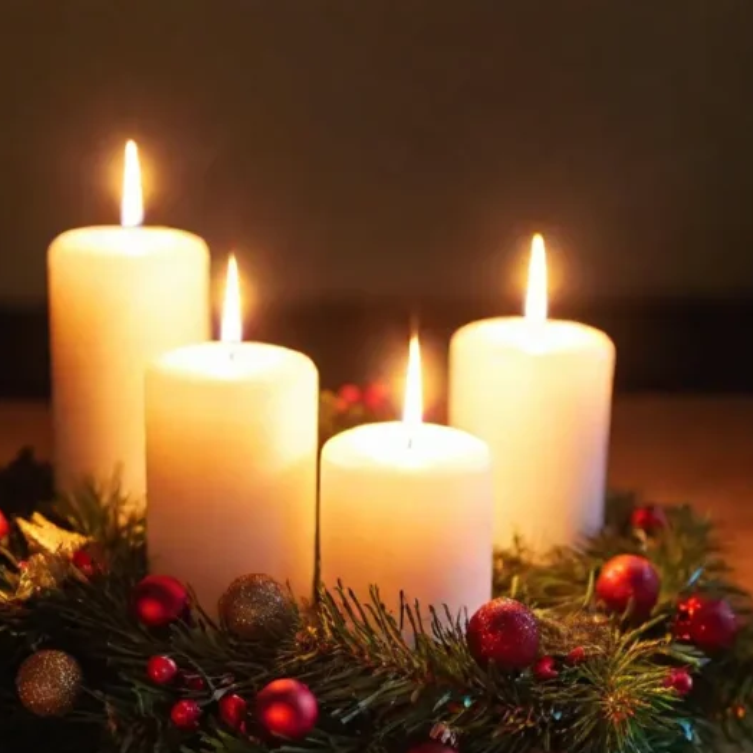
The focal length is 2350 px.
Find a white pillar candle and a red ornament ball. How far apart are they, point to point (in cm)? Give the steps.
White pillar candle: pixel (118, 335), depth ≈ 108.2 cm
Red ornament ball: pixel (503, 634), depth ≈ 91.4 cm
Difference across the image ≈ 21.4 cm
Depth difference = 108.2 − 91.4 = 16.8 cm
Distance = √(difference across the image² + depth difference²) = √(21.4² + 16.8²) = 27.2 cm
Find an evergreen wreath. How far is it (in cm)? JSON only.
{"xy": [336, 670], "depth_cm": 93.1}
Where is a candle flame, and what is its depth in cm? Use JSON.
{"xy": [413, 387], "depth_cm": 98.8}
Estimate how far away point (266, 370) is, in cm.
97.3
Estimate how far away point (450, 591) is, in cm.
96.6
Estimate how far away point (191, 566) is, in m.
0.991
